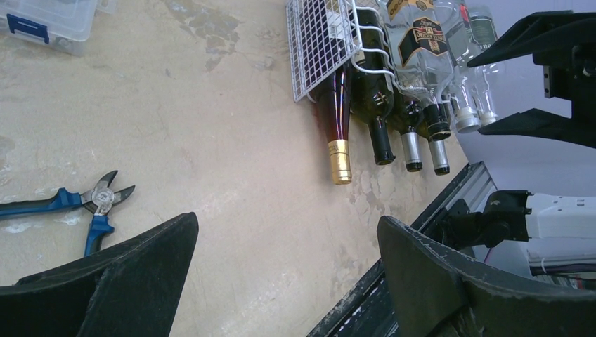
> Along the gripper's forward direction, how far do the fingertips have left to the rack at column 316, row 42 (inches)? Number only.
14.5
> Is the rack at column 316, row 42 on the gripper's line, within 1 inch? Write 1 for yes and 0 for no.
0
